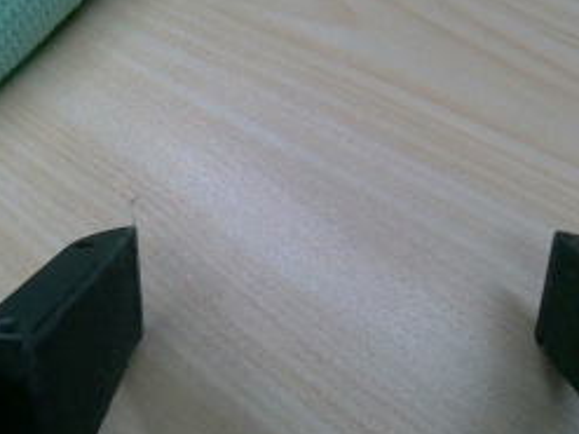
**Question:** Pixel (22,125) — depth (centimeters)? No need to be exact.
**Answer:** 13 centimeters.

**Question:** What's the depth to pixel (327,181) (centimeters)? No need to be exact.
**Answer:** Depth: 12 centimeters.

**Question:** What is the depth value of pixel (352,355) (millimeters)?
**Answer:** It's roughly 101 millimeters from the lens.

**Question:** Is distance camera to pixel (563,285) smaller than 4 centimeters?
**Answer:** no

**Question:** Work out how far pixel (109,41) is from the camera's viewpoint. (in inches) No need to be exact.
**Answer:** I'd say 6 inches.

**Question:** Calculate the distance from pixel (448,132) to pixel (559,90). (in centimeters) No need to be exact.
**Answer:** approx 3 centimeters

